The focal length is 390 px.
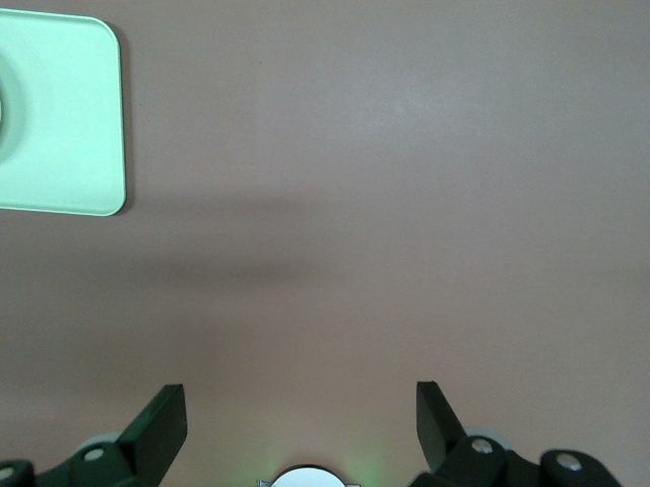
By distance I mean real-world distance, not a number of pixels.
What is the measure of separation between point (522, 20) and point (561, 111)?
133mm

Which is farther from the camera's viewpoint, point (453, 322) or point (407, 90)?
point (453, 322)

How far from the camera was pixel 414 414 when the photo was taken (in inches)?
26.18

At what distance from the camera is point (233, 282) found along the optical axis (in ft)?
1.996

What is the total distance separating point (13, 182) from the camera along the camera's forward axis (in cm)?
57.0

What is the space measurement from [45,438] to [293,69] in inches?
29.25

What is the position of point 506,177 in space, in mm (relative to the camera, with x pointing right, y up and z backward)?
(260, 99, -568)

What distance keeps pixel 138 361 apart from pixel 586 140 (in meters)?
0.766

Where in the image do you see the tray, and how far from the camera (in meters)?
(61, 122), 0.550 meters

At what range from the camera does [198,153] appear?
562 millimetres

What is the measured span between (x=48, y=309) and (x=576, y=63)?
2.835 ft

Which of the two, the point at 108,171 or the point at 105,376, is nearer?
the point at 108,171

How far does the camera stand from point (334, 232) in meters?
0.589

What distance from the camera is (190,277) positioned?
607mm

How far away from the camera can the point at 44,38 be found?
1.718 ft

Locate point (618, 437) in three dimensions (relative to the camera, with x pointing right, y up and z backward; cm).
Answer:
(50.2, -33.4, -67.4)

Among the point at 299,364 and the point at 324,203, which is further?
the point at 299,364

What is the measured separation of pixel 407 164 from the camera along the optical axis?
56.5 cm
